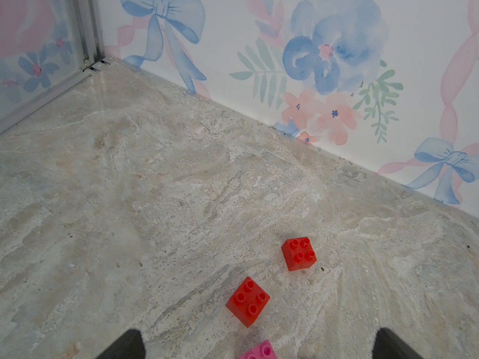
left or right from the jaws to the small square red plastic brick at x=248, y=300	Left
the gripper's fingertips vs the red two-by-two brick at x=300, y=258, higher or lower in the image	Lower
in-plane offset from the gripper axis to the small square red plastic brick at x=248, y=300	1.1 centimeters left; 11.1 centimeters down
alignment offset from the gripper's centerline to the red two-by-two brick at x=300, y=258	4.8 centimeters right; 10.4 centimeters down
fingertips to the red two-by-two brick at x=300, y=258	20.2 centimeters
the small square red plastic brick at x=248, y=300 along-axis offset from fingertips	11.7 centimeters
